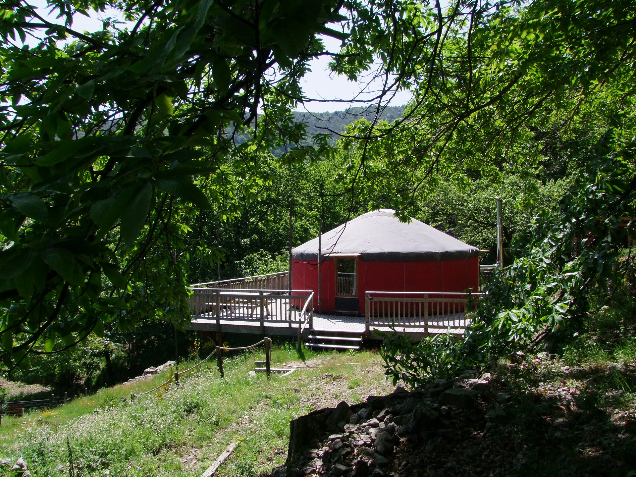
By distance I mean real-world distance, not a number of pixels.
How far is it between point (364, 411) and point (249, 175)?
291cm

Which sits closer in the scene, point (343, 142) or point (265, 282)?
point (343, 142)

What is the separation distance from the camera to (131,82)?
1.37 meters

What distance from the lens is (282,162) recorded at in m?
4.39

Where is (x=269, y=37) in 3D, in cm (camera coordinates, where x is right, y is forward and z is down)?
(-14, 119, -56)

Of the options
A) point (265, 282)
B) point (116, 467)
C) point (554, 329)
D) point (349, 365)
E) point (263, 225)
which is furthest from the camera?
point (263, 225)

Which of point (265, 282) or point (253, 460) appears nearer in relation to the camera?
point (253, 460)

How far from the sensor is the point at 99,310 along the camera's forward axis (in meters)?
2.34

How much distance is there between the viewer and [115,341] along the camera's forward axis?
1627 centimetres

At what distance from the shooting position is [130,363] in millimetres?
16406

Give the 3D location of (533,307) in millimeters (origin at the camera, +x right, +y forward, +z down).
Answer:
(1777, 3508, 566)

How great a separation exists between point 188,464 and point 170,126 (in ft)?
15.0

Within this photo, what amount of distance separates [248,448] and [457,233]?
63.2ft

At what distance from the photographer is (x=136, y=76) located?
48.2 inches

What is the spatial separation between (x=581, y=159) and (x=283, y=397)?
1391 centimetres

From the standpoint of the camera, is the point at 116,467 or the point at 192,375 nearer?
the point at 116,467

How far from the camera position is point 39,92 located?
199cm

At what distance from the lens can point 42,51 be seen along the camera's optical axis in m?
2.60

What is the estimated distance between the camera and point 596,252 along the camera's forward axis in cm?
327

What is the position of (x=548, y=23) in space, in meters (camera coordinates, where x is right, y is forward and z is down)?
(1.83, 3.38, -1.71)

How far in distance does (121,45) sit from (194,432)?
5236 mm

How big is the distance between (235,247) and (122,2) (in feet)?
63.1

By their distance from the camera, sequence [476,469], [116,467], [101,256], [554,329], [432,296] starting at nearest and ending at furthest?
[101,256], [476,469], [554,329], [116,467], [432,296]
